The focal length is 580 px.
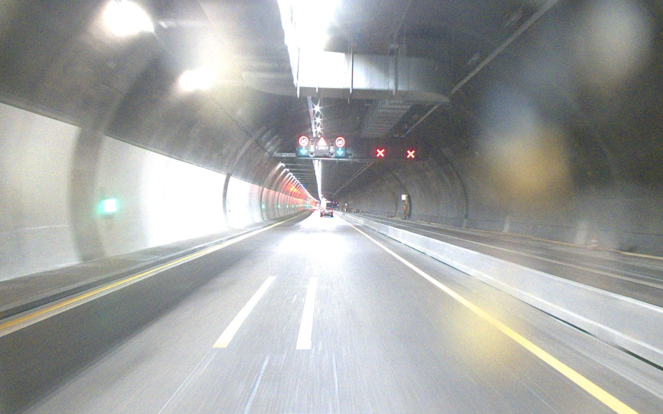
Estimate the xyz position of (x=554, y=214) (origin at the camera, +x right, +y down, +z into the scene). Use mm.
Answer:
(10690, 341, 27500)

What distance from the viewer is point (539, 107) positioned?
23.9 metres

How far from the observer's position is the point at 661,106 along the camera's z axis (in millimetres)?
16830

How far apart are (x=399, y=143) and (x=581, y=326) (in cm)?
3846

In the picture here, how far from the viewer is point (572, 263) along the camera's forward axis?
53.8ft

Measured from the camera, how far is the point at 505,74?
2347 cm

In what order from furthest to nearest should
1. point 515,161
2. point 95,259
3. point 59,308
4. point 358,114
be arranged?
1. point 358,114
2. point 515,161
3. point 95,259
4. point 59,308

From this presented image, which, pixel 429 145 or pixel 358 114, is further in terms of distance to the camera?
pixel 429 145

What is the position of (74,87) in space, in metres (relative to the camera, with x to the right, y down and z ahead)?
(-5.41, -2.39, 12.21)

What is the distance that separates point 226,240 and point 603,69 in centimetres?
1586

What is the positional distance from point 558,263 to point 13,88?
1413 cm

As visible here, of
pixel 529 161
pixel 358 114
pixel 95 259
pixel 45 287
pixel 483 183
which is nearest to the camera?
pixel 45 287

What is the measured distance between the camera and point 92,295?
9.70m

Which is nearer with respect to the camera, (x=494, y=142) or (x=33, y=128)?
(x=33, y=128)

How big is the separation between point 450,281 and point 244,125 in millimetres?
19353

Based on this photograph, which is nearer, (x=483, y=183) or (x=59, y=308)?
(x=59, y=308)

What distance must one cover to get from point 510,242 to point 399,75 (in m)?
10.7

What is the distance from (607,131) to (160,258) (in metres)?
15.8

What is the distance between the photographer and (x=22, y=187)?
11.2 m

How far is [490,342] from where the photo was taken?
665cm

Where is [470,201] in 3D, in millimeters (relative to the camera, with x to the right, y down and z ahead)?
(10447, -388, 42995)

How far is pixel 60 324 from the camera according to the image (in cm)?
737

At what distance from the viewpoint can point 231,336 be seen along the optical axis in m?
6.80
